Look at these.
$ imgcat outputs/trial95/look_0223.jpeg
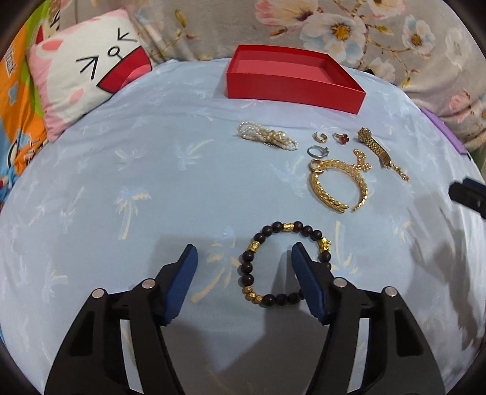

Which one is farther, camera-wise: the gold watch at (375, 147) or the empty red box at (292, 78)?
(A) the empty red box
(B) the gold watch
(A)
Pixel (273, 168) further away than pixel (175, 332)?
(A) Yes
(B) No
(A)
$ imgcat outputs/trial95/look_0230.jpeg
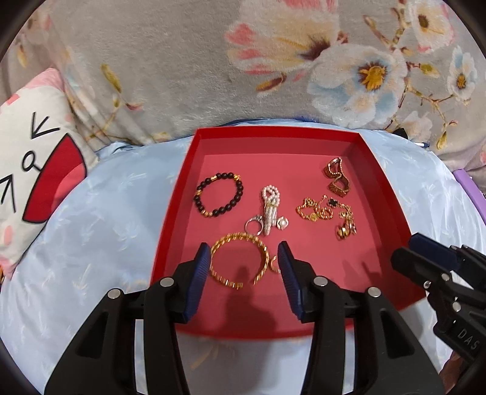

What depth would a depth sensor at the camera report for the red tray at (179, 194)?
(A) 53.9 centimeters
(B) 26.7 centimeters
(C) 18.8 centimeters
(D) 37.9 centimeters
(C)
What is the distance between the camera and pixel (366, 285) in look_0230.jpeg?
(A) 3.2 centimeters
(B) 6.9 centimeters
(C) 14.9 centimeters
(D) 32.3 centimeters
(C)
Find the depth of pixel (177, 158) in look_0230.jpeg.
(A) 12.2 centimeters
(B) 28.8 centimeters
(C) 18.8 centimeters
(B)
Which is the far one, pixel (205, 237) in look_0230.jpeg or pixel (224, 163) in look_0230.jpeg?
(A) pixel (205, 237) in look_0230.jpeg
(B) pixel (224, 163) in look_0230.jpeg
(B)
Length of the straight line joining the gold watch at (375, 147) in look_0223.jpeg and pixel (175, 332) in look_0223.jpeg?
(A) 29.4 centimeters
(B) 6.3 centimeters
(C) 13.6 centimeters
(A)
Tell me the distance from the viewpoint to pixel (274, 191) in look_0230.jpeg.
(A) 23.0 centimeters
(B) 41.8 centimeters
(A)
